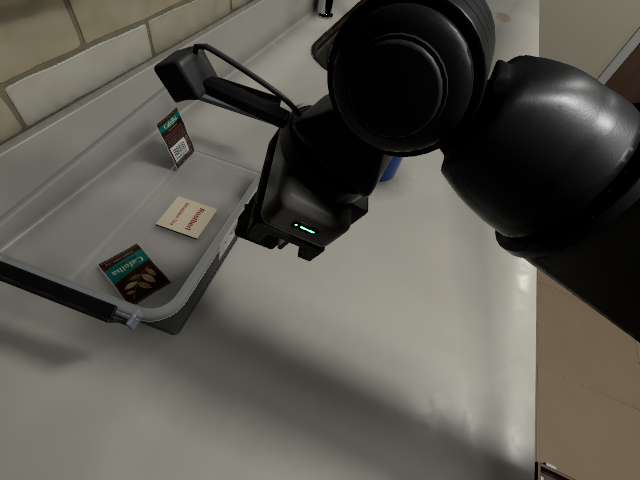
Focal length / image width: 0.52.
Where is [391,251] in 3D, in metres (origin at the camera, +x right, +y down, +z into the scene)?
(0.107, 0.017, 0.515)

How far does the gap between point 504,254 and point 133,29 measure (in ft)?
2.120

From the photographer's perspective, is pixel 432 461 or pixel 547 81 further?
pixel 432 461

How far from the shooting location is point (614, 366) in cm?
147.9

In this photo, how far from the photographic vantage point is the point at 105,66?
46.9 centimetres

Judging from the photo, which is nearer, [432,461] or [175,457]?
[175,457]

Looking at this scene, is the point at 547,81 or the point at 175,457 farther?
the point at 175,457

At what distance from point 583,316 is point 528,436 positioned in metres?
1.589

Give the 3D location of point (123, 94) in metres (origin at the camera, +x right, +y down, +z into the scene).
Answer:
(-0.285, -0.211, 0.498)

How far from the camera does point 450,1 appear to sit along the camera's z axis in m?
0.130

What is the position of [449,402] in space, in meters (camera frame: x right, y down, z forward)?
(0.149, 0.187, 0.396)

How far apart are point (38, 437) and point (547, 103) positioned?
1.522 feet

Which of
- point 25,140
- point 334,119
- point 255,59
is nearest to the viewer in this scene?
point 334,119

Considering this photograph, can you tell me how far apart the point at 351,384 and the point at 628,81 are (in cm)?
264.8

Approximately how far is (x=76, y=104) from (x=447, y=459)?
2.010 feet

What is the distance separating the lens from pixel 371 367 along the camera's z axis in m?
0.406

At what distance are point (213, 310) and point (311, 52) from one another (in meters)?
0.703

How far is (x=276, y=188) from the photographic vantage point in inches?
8.20

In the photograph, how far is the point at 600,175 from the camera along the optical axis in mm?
141

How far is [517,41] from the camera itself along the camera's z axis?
110.5 cm

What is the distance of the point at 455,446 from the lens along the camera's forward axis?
14.53 inches

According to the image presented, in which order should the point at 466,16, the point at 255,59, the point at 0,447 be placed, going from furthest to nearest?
the point at 255,59 > the point at 0,447 > the point at 466,16

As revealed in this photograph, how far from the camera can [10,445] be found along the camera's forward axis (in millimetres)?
313
